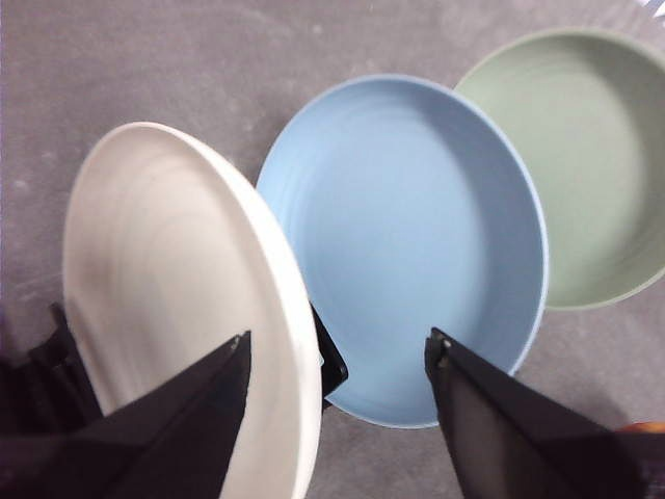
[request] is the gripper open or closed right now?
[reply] it's open
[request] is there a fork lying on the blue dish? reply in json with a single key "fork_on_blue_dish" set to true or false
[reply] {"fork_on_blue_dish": false}
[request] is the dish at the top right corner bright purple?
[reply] no, the dish at the top right is a pale green.
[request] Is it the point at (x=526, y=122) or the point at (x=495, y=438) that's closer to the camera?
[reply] point at (x=495, y=438)
